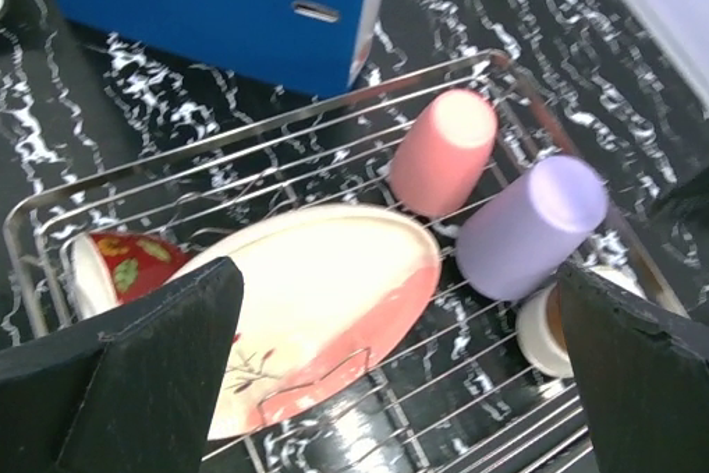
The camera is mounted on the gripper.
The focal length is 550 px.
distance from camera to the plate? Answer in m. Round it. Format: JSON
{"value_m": 0.33}
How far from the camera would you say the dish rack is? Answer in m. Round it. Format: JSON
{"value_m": 0.43}
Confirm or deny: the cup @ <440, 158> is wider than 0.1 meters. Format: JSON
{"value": false}
